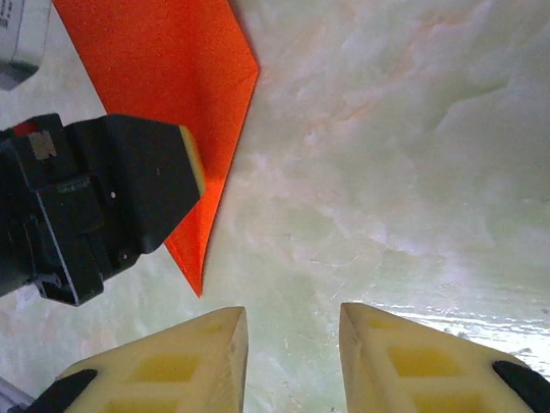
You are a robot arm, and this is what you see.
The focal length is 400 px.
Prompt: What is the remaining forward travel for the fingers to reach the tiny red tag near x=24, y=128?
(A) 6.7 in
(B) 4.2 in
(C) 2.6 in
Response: (C)

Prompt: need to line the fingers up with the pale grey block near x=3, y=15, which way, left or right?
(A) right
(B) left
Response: (B)

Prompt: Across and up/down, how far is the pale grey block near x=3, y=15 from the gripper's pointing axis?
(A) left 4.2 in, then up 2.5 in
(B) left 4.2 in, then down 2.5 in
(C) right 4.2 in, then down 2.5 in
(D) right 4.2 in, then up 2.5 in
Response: (A)

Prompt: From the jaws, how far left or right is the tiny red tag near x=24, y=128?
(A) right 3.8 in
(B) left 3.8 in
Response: (B)

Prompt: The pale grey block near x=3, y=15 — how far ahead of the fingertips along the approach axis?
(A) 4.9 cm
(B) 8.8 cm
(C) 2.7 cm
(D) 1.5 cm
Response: (B)

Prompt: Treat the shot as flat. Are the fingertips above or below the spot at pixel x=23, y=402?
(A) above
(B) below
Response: (A)

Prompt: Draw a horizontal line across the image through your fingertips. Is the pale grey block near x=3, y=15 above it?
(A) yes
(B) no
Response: (A)

